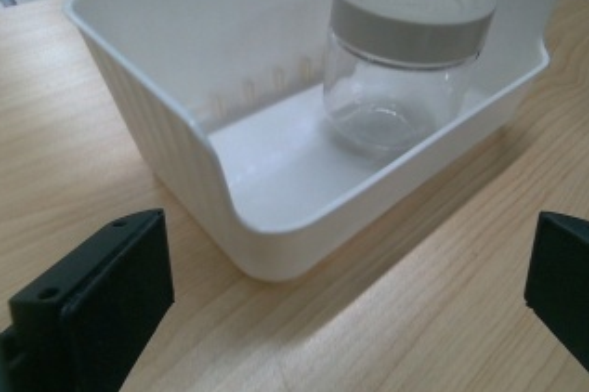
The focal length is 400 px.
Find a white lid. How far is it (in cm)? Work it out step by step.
Position in the image: (407, 21)
Edges: (331, 22), (489, 22)
Size in pixels = 489 - 331 = 158 px
Real size ≈ 7.2 cm
Distance from the camera = focal length × real size / size in pixels = 400 × 7.2 / 158 = 18.2 cm
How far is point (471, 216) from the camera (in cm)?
22.0
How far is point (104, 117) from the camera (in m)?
0.27
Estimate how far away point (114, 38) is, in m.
0.19
